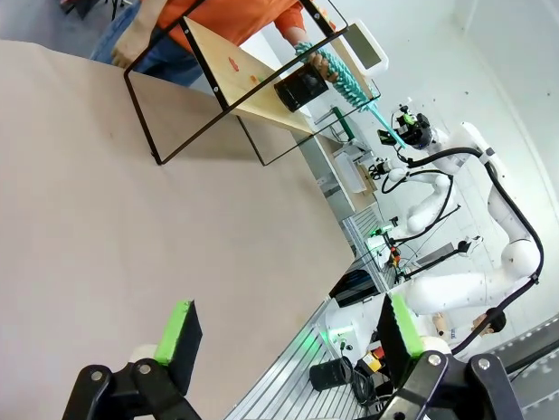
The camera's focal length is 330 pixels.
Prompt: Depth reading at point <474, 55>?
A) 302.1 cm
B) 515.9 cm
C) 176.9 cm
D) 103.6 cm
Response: A)

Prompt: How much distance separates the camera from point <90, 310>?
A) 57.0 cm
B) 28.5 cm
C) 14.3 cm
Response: B)

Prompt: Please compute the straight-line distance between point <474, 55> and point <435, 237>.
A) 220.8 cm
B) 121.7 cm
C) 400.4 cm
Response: A)

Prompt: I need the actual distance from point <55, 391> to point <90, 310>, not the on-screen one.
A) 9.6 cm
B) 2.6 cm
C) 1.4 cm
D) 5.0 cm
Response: A)

